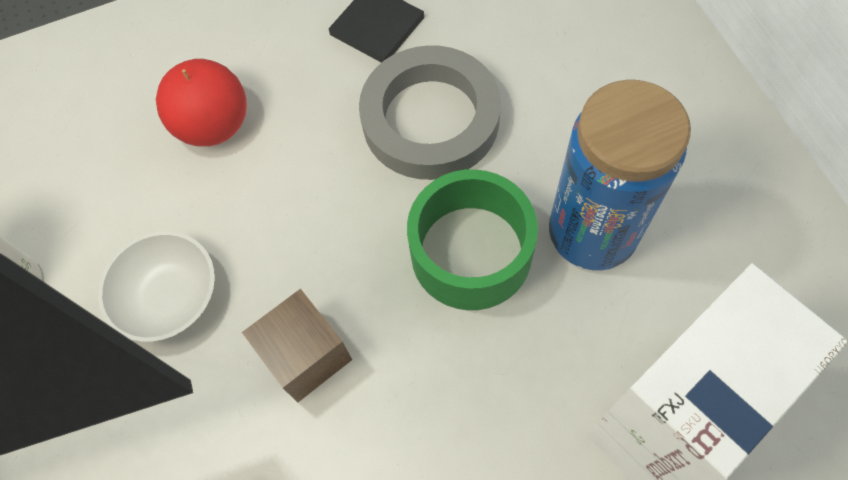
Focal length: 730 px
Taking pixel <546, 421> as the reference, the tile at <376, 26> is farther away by 133 mm.
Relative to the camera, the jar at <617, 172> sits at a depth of 416 mm.
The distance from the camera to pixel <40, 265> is 573 mm.
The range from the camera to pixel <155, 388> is 391 mm.
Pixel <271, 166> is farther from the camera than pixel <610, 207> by 150 mm.
